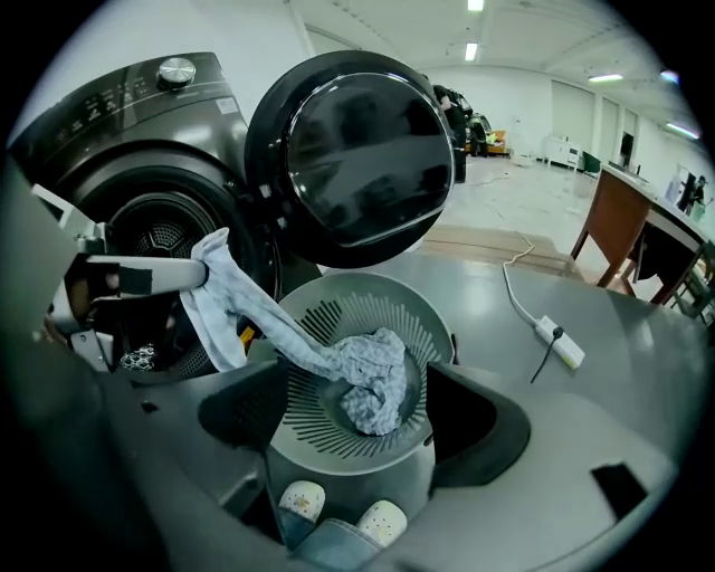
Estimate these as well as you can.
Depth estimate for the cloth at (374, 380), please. Approximately 40.2 cm.
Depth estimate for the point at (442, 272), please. Approximately 65.3 cm.
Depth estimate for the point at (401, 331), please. Approximately 40.5 cm.
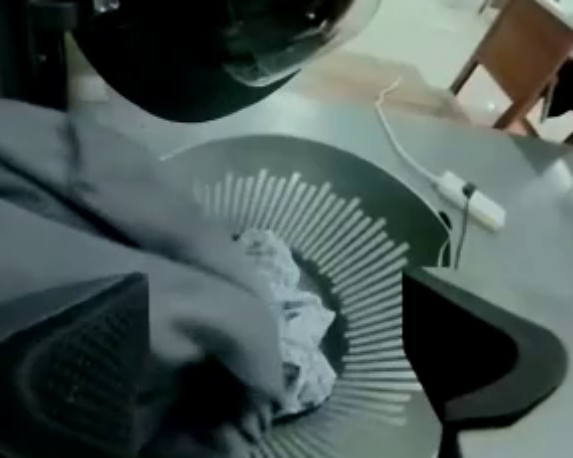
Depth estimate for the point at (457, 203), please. Approximately 70.6 cm.
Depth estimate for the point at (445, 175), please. Approximately 72.1 cm.
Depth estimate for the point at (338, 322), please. Approximately 50.2 cm.
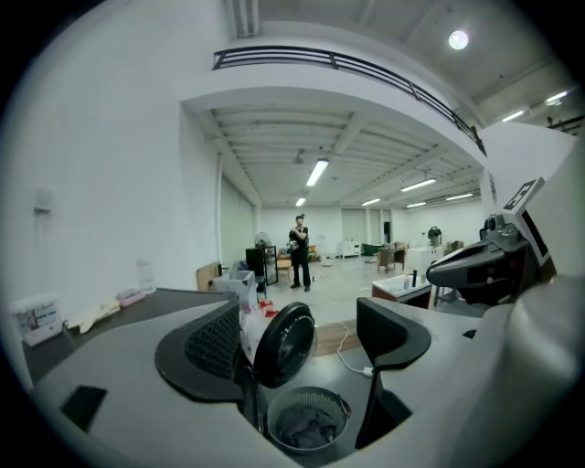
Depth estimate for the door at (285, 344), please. Approximately 52.0 cm.
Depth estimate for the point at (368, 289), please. Approximately 283.0 cm.
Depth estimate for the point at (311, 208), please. Approximately 532.2 cm.
